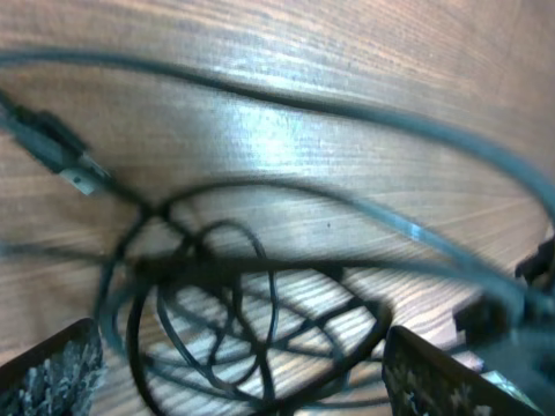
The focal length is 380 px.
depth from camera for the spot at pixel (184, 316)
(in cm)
18 centimeters
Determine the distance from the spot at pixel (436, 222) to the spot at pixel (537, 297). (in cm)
28 centimeters
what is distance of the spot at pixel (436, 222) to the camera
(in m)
0.37 meters
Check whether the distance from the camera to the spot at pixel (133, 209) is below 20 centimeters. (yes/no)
yes
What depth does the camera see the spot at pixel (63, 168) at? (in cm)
12 centimeters
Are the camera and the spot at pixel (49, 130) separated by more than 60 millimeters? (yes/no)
yes
